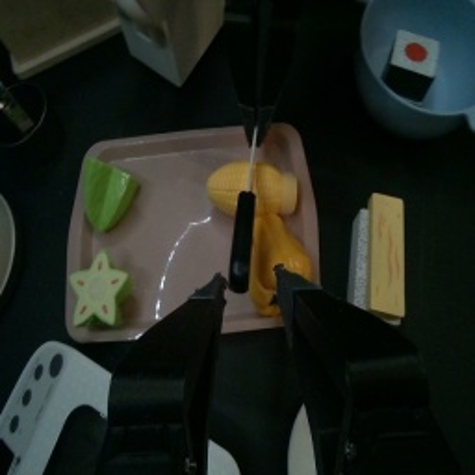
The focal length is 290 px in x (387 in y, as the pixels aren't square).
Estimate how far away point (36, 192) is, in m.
0.288
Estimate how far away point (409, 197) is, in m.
0.272
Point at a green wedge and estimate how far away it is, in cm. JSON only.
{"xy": [106, 192], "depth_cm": 25.0}
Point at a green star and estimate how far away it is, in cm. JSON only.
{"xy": [95, 288], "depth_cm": 22.7}
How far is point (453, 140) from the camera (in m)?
0.285
